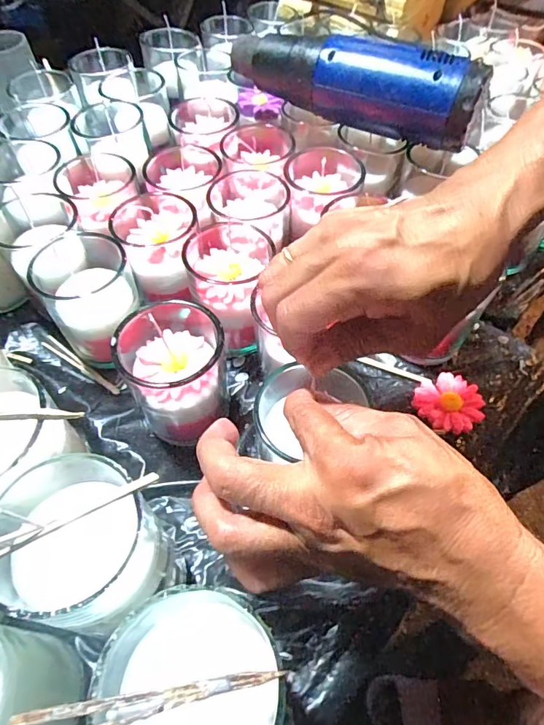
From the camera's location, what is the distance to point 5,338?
405 millimetres

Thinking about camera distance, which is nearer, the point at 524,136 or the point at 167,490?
the point at 524,136

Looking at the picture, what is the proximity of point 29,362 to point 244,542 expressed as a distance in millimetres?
280

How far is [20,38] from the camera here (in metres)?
0.548

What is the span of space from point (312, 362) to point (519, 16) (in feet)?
2.401

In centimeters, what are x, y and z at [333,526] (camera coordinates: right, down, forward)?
(2.7, 7.1, 19.3)

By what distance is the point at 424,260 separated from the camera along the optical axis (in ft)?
0.681

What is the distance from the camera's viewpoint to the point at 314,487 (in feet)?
0.643

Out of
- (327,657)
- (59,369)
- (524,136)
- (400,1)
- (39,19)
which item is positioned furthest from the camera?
(39,19)

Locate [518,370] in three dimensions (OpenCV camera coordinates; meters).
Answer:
(0.216, 0.007, 0.391)

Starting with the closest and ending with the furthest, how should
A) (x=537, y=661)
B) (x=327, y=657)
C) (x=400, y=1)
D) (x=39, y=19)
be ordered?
1. (x=537, y=661)
2. (x=327, y=657)
3. (x=400, y=1)
4. (x=39, y=19)

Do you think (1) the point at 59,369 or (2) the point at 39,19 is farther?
(2) the point at 39,19

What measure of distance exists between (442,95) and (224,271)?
0.233 meters

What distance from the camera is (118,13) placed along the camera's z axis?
1281 millimetres

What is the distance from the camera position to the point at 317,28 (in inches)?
24.38

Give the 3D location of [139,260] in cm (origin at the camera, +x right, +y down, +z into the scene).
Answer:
(-11.0, -8.4, 36.9)

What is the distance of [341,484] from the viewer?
0.612ft

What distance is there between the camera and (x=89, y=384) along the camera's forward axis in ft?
1.245

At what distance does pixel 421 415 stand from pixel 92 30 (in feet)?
4.990

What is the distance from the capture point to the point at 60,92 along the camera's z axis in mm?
505

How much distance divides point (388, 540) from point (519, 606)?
57 millimetres

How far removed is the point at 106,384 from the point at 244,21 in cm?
51.6

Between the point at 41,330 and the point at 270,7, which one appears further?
the point at 270,7
